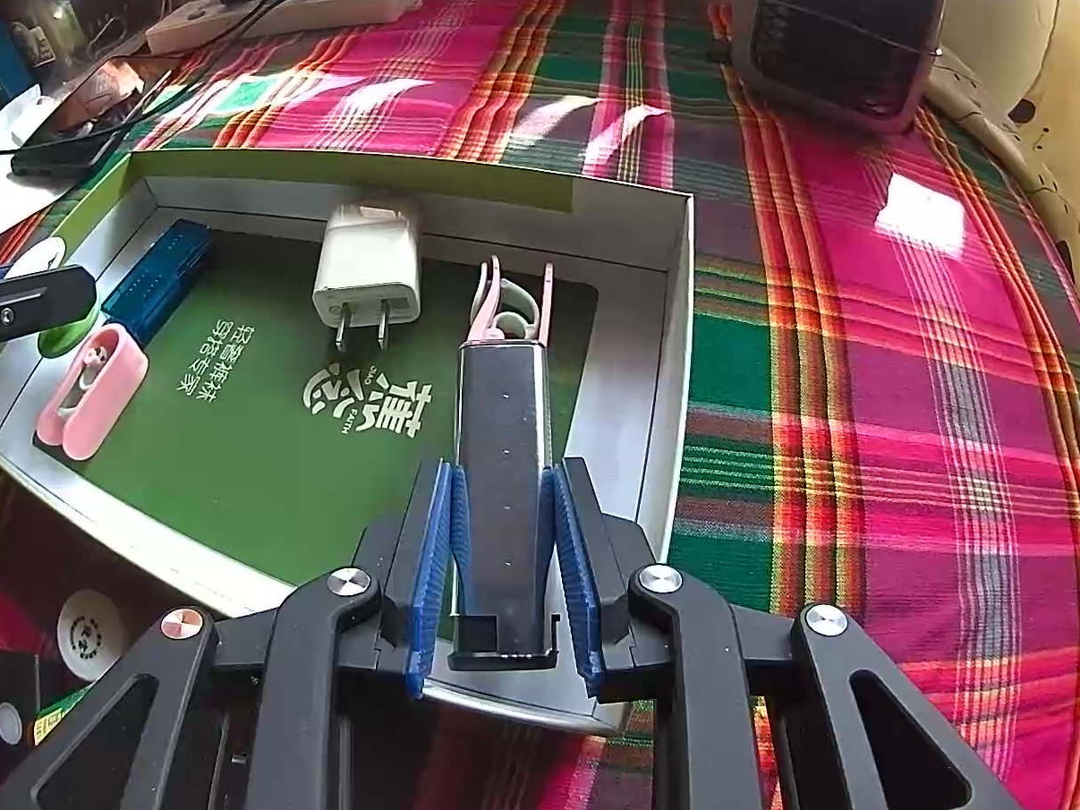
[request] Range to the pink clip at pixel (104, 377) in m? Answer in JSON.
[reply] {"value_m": 0.149}
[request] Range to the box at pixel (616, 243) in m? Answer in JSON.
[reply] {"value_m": 0.181}
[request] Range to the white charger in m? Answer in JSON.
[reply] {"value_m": 0.164}
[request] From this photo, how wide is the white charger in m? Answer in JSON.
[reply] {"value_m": 0.032}
